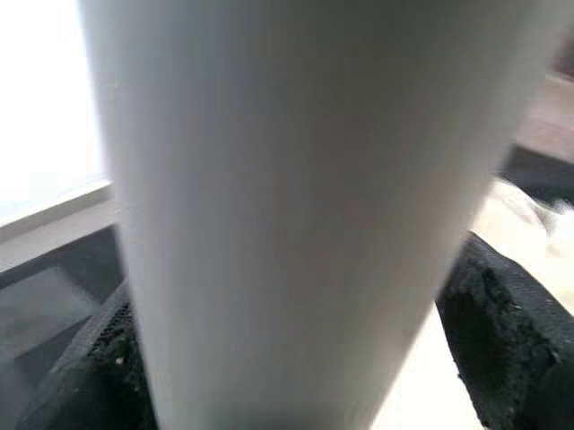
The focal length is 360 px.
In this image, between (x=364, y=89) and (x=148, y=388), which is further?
(x=148, y=388)

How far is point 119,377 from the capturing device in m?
0.063

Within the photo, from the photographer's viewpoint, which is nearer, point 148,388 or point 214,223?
point 214,223

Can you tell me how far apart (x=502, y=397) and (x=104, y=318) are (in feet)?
0.237

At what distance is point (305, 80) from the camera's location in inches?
1.45

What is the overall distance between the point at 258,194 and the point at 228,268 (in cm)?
1.2

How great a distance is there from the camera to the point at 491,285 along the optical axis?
0.067m

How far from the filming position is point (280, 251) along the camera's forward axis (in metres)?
0.046

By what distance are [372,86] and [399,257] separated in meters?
0.024

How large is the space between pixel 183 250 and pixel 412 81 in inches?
1.36

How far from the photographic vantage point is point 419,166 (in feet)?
0.139

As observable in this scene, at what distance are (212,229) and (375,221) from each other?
0.80 inches

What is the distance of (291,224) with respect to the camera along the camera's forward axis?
0.044 metres

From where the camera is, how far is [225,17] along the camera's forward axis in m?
0.035

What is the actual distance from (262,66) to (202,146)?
1.1 centimetres

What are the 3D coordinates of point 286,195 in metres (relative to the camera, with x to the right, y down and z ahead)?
(0.000, -0.002, 0.043)

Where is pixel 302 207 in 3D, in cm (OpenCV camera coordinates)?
(0.2, -0.1, 4.3)

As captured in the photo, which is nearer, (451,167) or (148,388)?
(451,167)

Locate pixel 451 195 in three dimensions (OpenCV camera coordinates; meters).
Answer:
(0.021, -0.002, 0.047)

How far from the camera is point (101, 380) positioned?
0.061m

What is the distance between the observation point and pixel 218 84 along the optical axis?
38mm
